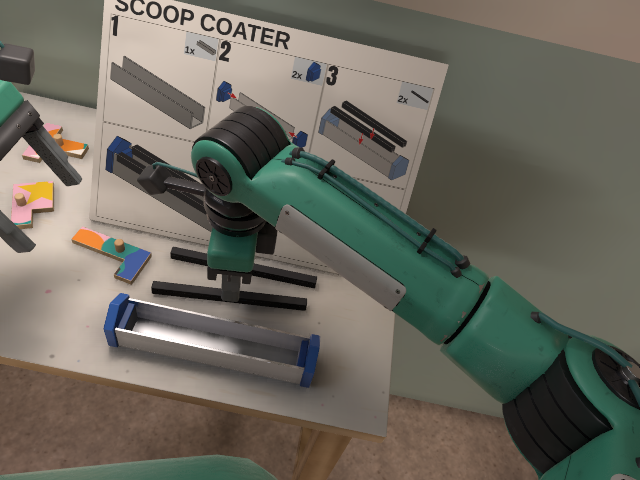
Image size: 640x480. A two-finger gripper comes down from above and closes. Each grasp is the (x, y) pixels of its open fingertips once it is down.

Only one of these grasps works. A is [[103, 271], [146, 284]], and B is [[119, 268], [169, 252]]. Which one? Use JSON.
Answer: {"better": "A", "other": "finger_hits_object"}

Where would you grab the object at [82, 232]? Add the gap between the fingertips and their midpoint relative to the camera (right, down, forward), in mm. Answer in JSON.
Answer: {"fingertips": [[91, 257], [143, 243]], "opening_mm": 67, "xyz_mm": [-270, 14, 723]}

